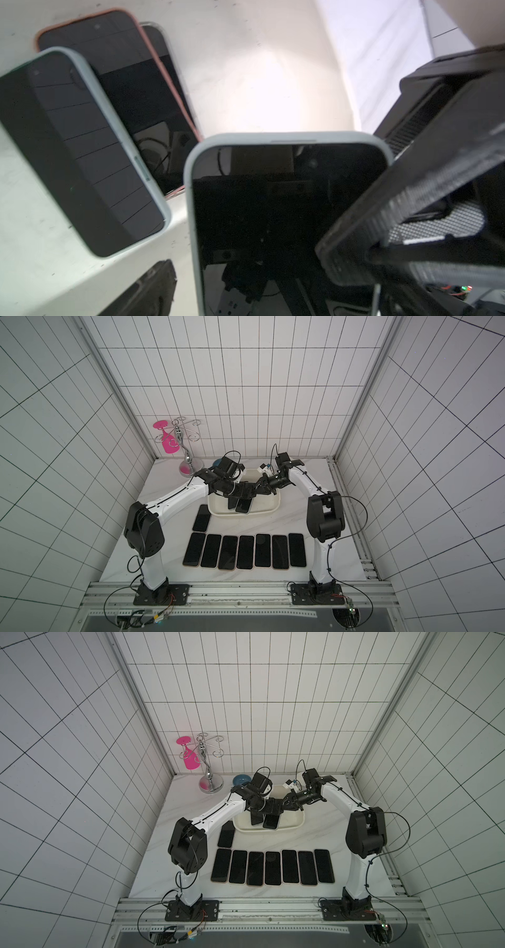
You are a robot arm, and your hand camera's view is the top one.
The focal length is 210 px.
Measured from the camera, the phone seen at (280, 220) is 9 centimetres away.
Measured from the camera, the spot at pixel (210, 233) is 9 centimetres away.
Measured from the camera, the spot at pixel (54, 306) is 19 centimetres away.
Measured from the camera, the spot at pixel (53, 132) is 17 centimetres away.
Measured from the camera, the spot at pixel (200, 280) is 9 centimetres away.
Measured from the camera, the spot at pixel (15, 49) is 17 centimetres away.
